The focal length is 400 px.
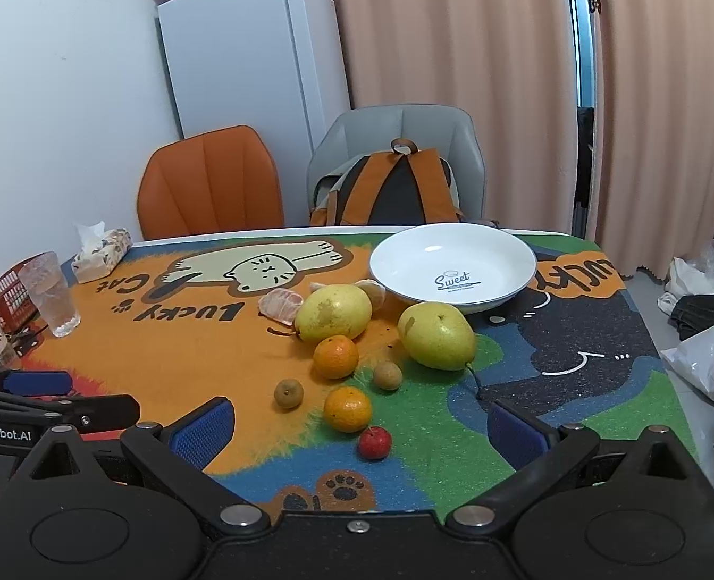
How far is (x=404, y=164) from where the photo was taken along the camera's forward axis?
91.0 cm

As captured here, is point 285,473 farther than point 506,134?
No

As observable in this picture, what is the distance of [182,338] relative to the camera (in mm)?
474

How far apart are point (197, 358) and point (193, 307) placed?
123 millimetres

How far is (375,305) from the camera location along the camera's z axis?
0.440 metres

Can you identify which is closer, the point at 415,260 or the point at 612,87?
the point at 415,260

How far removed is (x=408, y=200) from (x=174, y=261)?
511 millimetres

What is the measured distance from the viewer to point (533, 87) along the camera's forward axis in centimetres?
133.6

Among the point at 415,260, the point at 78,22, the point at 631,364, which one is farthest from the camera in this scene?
the point at 78,22

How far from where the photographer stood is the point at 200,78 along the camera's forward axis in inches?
45.01

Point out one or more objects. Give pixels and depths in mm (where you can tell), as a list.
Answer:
- glass (50, 295)
- backpack (395, 189): 888 mm
- small red fruit (375, 443): 291 mm
- tissue box (100, 248): 689 mm
- red basket (10, 295)
- white plate (454, 258): 531 mm

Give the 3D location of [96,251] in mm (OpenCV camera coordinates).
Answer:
(-524, -82, 674)

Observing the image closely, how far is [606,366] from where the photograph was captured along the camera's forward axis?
0.337 meters

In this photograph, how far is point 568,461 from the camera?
0.228 ft

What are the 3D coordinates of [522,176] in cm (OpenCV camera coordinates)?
(69.7, -48.3, 152.9)

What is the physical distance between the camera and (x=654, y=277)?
1.617 meters

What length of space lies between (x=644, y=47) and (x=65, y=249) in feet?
6.985

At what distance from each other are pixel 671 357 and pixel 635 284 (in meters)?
0.579
